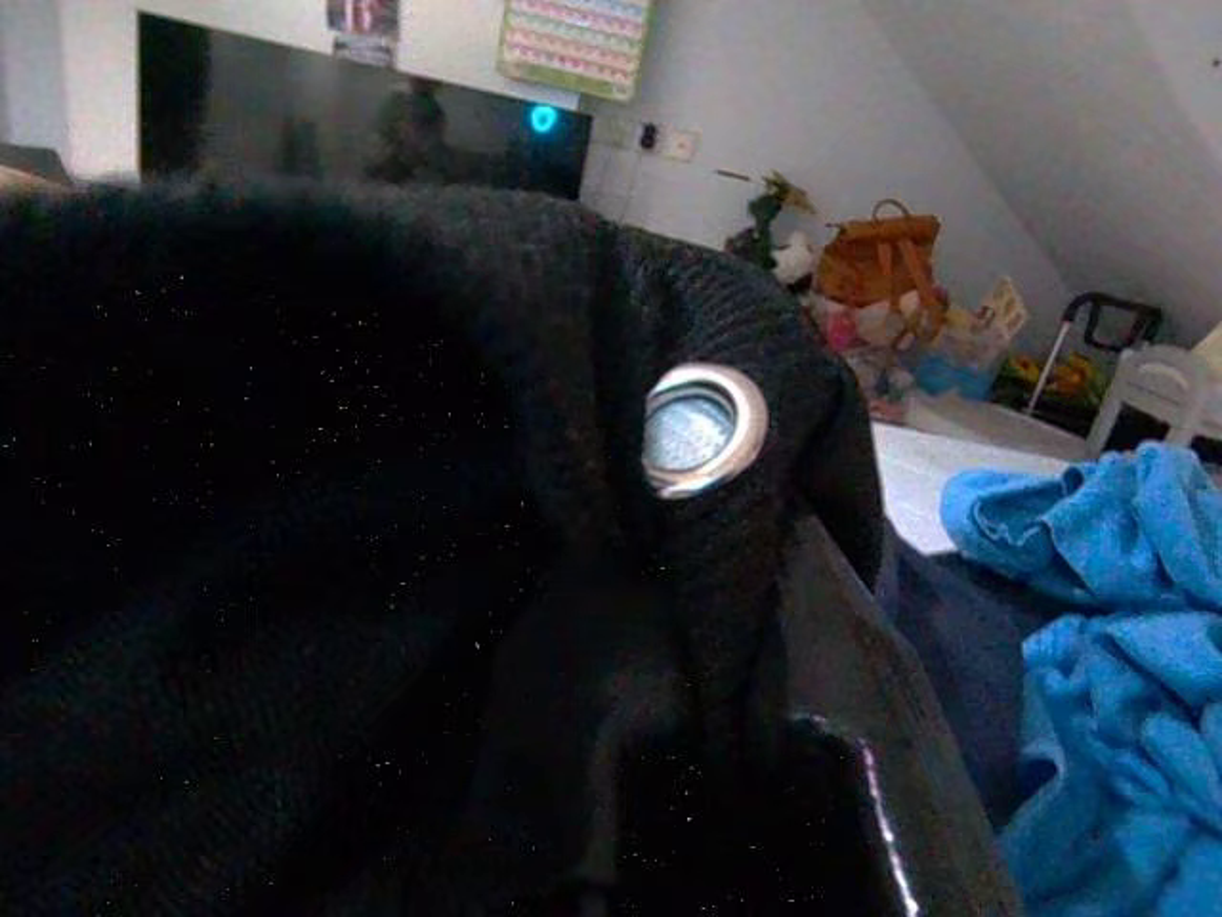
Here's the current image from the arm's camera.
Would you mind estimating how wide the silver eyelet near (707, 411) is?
Probably around 10 mm.
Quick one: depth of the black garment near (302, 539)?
About 70 mm.
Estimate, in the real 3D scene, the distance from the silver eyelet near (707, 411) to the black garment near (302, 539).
Estimated: 38 mm.
